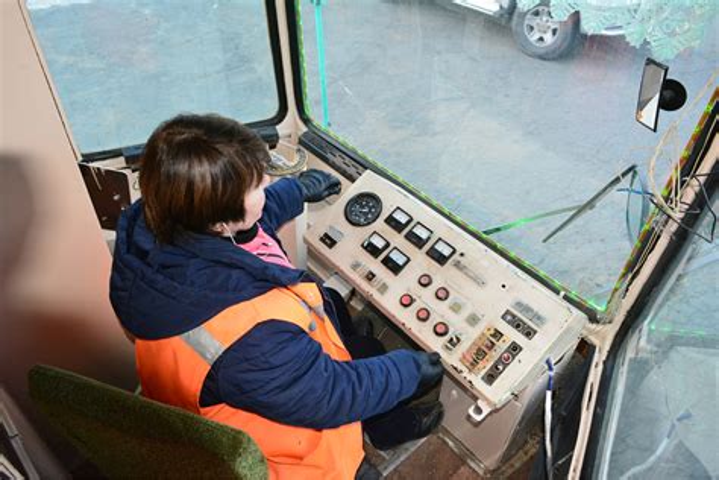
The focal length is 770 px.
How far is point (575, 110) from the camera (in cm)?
209.6
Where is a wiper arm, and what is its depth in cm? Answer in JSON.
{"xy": [590, 202], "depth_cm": 221.8}
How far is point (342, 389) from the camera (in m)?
1.83
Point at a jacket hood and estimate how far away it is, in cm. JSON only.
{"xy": [182, 278], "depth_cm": 169.8}
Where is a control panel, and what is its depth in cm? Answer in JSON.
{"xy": [445, 289], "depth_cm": 236.5}
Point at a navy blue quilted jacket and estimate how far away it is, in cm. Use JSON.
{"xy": [269, 345], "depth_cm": 167.0}
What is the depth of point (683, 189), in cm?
185.3
